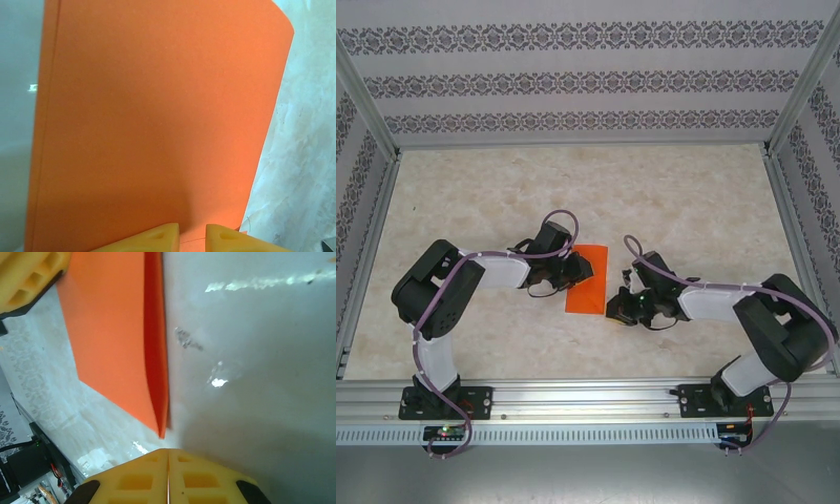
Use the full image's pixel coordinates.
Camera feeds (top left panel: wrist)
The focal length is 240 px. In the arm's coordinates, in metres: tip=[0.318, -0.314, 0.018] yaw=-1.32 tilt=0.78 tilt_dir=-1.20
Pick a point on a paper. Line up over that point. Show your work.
Paper: pixel (158, 121)
Where the gripper would land: (187, 231)
Gap right in the picture ≈ -0.010 m
Gap up in the picture ≈ 0.047 m
Picture right, in the arm's axes = (cos(yaw), sin(yaw)) = (cos(-1.32), sin(-1.32)) = (0.248, -0.969)
Picture up, in the arm's axes = (-sin(yaw), cos(yaw)) = (0.969, 0.248)
Move = gap right × picture right + gap up × picture up = -0.010 × (0.248, -0.969) + 0.047 × (0.969, 0.248) = (0.043, 0.021) m
Goal = tip + move = (0.318, -0.314) + (0.043, 0.021) = (0.361, -0.293) m
Length of the move = √(0.043² + 0.021²) = 0.048 m
Already lined up (within 0.02 m)? 0.048 ≥ 0.02, so no
